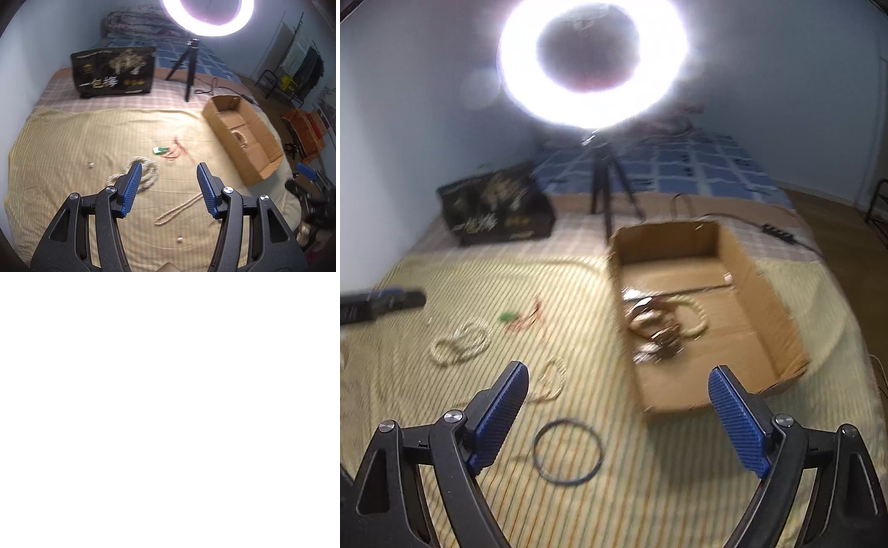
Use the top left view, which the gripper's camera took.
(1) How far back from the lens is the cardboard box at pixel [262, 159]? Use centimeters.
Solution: 32 cm.
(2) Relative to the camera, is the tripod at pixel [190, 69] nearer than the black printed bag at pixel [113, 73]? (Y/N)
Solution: N.
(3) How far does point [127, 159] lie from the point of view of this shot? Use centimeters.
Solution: 25 cm.
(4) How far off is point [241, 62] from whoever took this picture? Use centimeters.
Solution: 159 cm.
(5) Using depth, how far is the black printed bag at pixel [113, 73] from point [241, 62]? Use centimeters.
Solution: 206 cm.
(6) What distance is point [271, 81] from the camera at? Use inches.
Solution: 55 in.
